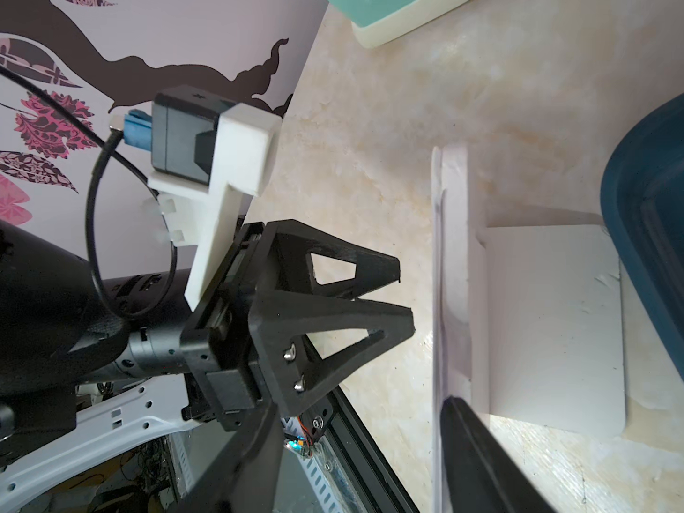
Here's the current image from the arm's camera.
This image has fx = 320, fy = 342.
Camera-to-pixel [596, 411] range, in millimetres? Around 234 millimetres.
How far are pixel [135, 427] and pixel [195, 346] from each other, in millimetres? Around 290 millimetres.
How far from the camera would you say pixel [195, 346] is, in millimetres? Around 140 millimetres.
Please tell me the depth of pixel [79, 110] as seen from the camera. (Unit: millimetres) Around 433 millimetres.
What depth would a depth sensor at the camera report for pixel [435, 16], in millimetres? Around 323 millimetres.
Between pixel [676, 337] and pixel [6, 52], what's closest to the camera? Pixel [676, 337].
